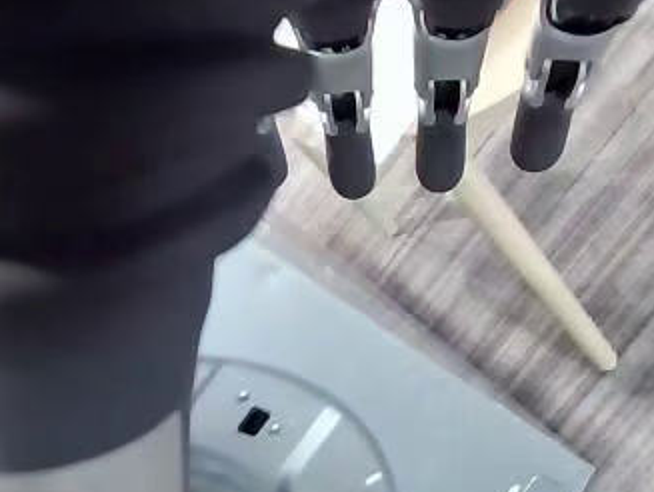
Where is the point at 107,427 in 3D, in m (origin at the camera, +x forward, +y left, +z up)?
(0.066, 0.023, -0.019)

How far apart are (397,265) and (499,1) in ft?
2.574

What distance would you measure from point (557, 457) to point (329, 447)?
257mm

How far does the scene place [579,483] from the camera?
1.856 feet

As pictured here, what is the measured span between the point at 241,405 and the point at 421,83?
22.4cm

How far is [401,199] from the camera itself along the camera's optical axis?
0.977 meters

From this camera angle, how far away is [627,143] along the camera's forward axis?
30.73 inches

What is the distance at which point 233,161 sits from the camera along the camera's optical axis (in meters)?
0.062

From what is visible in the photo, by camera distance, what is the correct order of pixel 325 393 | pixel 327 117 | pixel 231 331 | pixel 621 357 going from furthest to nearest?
1. pixel 621 357
2. pixel 325 393
3. pixel 231 331
4. pixel 327 117

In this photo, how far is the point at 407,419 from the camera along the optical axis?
1.321 feet

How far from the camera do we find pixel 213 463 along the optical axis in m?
0.336

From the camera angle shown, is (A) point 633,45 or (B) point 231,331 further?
(A) point 633,45

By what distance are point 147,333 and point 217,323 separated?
0.839 feet

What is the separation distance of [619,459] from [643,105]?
0.446 m

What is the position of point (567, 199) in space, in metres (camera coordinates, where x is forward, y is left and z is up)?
(0.791, -0.301, 0.058)

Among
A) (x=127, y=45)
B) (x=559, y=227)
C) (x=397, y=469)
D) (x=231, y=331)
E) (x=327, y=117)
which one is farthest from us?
(x=559, y=227)

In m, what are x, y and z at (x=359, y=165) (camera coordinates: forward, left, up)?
(0.183, -0.009, 0.023)

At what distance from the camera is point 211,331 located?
1.033 feet

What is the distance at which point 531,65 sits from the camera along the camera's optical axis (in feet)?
0.478

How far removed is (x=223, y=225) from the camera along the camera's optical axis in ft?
0.211

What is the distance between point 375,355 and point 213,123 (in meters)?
0.327

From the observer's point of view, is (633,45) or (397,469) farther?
(633,45)

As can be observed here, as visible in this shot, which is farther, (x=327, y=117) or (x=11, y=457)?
(x=327, y=117)
